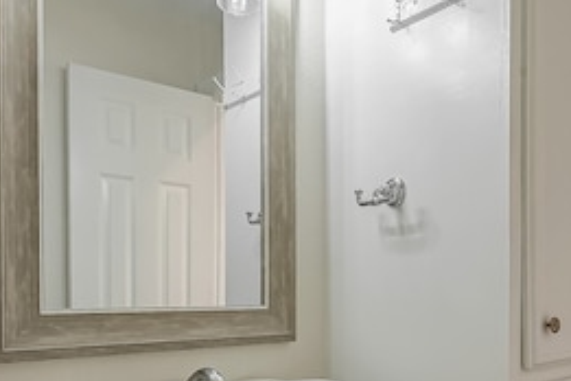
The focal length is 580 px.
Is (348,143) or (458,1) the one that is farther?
(348,143)

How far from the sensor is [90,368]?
104 centimetres

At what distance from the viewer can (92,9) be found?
1.15 meters

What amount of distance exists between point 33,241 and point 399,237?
678mm

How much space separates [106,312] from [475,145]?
0.74m

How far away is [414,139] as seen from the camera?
1.18 meters

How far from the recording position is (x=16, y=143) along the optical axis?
3.28 feet

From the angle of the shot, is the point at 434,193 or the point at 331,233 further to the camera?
the point at 331,233

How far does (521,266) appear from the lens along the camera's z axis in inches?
38.7

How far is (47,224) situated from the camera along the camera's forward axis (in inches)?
40.5

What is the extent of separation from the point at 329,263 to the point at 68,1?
747 millimetres

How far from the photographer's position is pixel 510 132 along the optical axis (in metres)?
1.00

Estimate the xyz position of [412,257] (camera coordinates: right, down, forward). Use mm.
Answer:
(266, 141, 1157)

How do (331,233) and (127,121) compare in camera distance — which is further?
(331,233)

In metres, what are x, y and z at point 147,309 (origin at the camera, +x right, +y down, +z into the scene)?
(-0.25, 0.23, 1.12)

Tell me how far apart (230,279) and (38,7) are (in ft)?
1.96

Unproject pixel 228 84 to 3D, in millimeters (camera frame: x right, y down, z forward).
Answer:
(-112, -220, 1302)

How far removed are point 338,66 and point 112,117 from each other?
1.79ft

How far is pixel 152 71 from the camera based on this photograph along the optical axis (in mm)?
1218

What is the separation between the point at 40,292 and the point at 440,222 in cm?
72

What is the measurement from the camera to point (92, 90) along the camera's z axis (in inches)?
44.2
